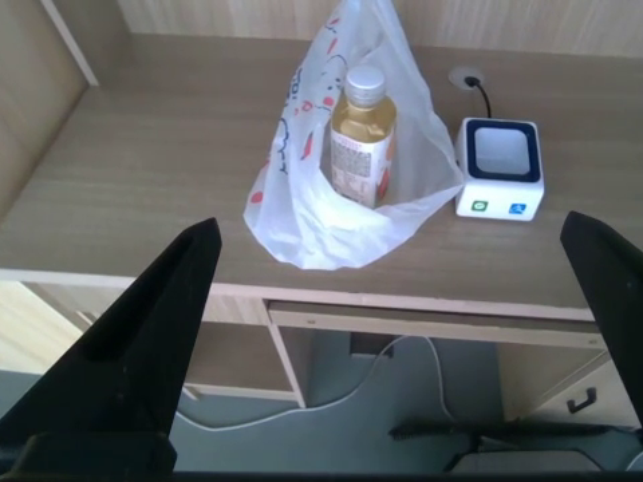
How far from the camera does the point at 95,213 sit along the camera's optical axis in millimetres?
561

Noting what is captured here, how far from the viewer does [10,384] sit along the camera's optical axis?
1203 millimetres

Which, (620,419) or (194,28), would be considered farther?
(620,419)

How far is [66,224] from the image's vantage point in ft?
1.813

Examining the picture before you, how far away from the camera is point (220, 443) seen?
3.490ft

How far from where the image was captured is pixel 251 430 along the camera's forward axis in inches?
42.39

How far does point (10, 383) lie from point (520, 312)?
130.6 cm

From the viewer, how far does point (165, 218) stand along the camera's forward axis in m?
0.551

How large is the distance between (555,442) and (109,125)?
45.42 inches

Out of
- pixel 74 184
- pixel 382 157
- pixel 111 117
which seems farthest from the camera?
pixel 111 117

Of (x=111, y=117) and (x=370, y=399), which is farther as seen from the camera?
(x=370, y=399)

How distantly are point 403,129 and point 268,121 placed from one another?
7.72 inches

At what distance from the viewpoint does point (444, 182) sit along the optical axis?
503mm

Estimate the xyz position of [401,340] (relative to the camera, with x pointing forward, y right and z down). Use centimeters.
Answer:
(118.7, 21.3, 27.1)

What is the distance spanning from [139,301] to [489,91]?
2.275ft

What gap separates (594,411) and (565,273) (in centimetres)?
52.0

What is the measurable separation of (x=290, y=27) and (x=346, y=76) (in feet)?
1.273

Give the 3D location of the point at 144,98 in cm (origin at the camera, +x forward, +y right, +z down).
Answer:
(68.7, -26.8, -21.4)

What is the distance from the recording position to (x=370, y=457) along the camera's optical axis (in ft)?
3.370

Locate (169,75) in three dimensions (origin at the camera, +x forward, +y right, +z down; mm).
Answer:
(716, -240, -260)

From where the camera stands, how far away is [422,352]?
1161 millimetres

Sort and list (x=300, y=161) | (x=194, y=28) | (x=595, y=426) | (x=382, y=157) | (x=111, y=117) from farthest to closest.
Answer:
(x=595, y=426) → (x=194, y=28) → (x=111, y=117) → (x=382, y=157) → (x=300, y=161)

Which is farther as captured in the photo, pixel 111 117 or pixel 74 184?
pixel 111 117
